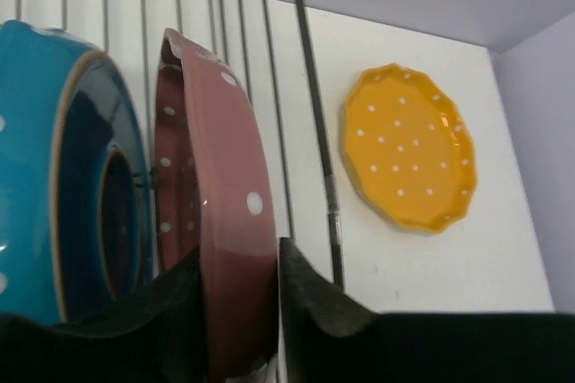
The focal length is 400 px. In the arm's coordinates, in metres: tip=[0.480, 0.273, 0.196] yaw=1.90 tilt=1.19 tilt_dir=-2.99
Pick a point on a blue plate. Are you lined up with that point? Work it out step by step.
Blue plate: at (44, 239)
Spot straight below the gripper: (247, 246)
Error right in the picture ≈ -0.068 m
Error up in the picture ≈ -0.003 m
Picture right, in the arm's axes = (cos(yaw), sin(yaw)) = (cos(1.90), sin(1.90)) = (-0.323, 0.946)
Picture up, in the arm's axes = (-sin(yaw), cos(yaw)) = (-0.946, -0.323)
Move = error right × picture right + error up × picture up = -0.068 × (-0.323, 0.946) + (-0.003) × (-0.946, -0.323) = (0.025, -0.063) m
New position = tip + move = (0.480, 0.273) + (0.025, -0.063) = (0.505, 0.210) m
Length of the move = √(0.025² + (-0.063)²) = 0.068 m
Lined up (within 0.02 m)? 0.068 ≥ 0.02, so no
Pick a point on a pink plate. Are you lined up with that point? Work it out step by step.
Pink plate: at (214, 190)
Spot straight below the gripper: (247, 246)
Error right in the picture ≈ -0.023 m
Error up in the picture ≈ 0.010 m
Picture right, in the arm's axes = (cos(yaw), sin(yaw)) = (cos(1.90), sin(1.90)) = (-0.323, 0.946)
Picture up, in the arm's axes = (-sin(yaw), cos(yaw)) = (-0.946, -0.323)
Move = error right × picture right + error up × picture up = -0.023 × (-0.323, 0.946) + 0.010 × (-0.946, -0.323) = (-0.002, -0.025) m
New position = tip + move = (0.480, 0.273) + (-0.002, -0.025) = (0.478, 0.248) m
Length of the move = √((-0.002)² + (-0.025)²) = 0.025 m
Lined up (within 0.02 m)? 0.025 ≥ 0.02, so no
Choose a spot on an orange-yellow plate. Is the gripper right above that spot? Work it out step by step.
Orange-yellow plate: at (408, 152)
Spot straight below the gripper: (247, 246)
Error right in the picture ≈ 0.265 m
Error up in the picture ≈ 0.149 m
Picture right, in the arm's axes = (cos(yaw), sin(yaw)) = (cos(1.90), sin(1.90)) = (-0.323, 0.946)
Picture up, in the arm's axes = (-sin(yaw), cos(yaw)) = (-0.946, -0.323)
Move = error right × picture right + error up × picture up = 0.265 × (-0.323, 0.946) + 0.149 × (-0.946, -0.323) = (-0.227, 0.203) m
New position = tip + move = (0.480, 0.273) + (-0.227, 0.203) = (0.253, 0.476) m
Length of the move = √((-0.227)² + 0.203²) = 0.305 m
Lined up (within 0.02 m)? 0.305 ≥ 0.02, so no
